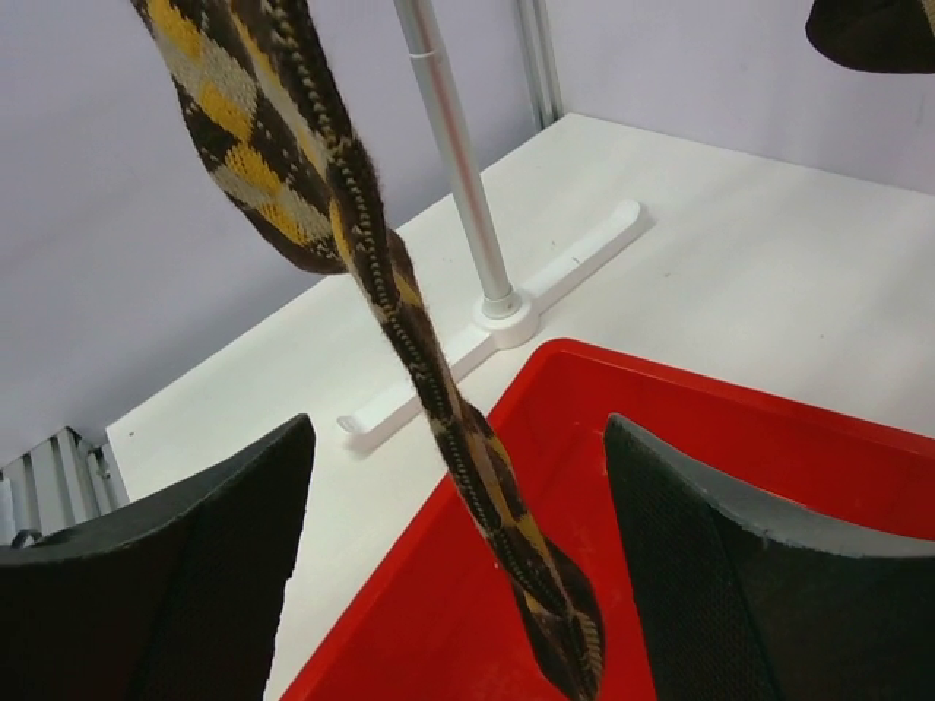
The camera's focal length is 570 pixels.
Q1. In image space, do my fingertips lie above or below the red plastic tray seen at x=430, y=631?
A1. above

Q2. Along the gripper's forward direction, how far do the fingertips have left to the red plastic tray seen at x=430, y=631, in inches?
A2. 0.5 inches

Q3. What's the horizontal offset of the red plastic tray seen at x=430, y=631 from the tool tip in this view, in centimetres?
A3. left by 1.9 centimetres

